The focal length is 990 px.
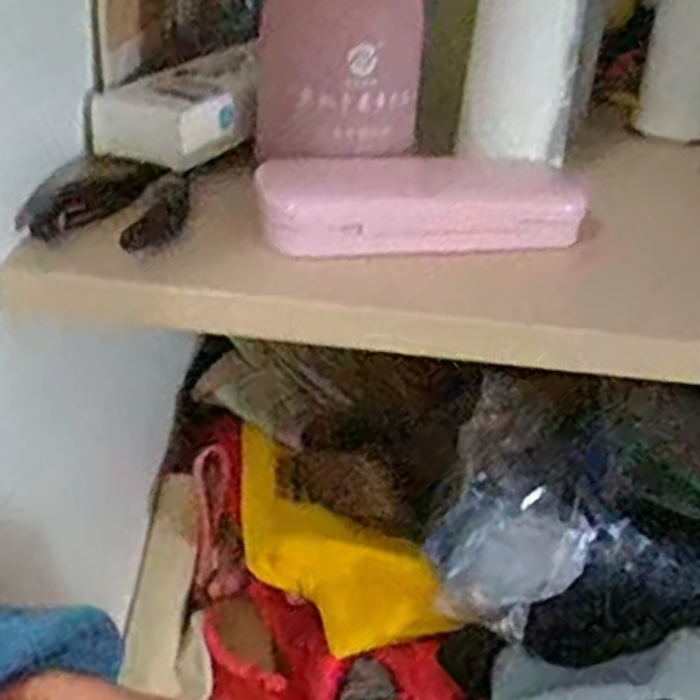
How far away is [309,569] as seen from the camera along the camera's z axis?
0.625 m

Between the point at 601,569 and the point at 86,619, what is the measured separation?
0.346 m

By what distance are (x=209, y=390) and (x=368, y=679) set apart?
24.3 centimetres

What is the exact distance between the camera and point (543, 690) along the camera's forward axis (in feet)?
1.884

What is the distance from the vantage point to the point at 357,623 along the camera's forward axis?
0.614 metres

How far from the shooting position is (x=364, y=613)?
2.016 feet

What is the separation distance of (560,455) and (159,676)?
29.7 centimetres

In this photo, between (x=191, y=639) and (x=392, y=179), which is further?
(x=191, y=639)

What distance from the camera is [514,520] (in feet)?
2.040

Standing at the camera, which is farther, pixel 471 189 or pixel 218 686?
pixel 218 686

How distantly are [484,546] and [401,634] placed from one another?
0.074m

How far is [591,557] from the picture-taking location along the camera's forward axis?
0.622 metres

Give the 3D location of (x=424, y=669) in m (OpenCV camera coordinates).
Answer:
(0.047, 0.199, 0.629)

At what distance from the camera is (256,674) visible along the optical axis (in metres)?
0.652

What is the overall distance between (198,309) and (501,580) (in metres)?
0.316

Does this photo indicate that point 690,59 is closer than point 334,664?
Yes

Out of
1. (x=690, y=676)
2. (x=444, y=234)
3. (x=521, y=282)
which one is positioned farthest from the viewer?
(x=521, y=282)

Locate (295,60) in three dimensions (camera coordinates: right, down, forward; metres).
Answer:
(-0.024, -0.128, 0.433)

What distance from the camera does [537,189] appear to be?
44.2 cm

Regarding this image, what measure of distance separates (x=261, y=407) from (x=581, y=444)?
0.240 m

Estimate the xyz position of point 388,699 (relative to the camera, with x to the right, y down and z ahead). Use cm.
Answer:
(2.5, 22.0, 63.5)

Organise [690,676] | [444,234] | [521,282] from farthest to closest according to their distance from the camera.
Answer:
[521,282] → [690,676] → [444,234]

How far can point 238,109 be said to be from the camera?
0.473 m
